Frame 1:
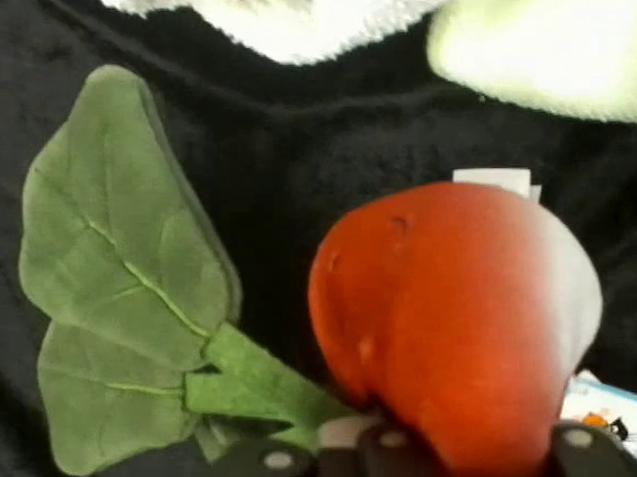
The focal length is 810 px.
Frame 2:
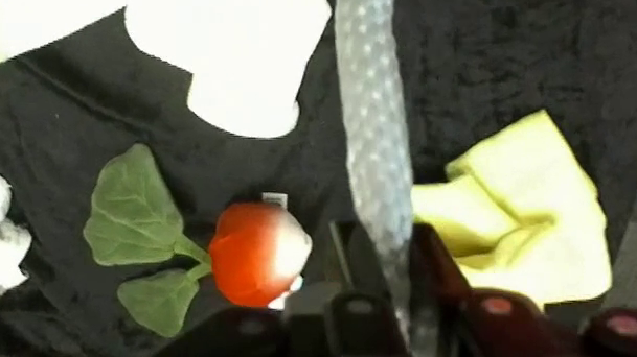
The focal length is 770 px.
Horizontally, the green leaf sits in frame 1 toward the left.
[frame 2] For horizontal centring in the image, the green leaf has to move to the right.
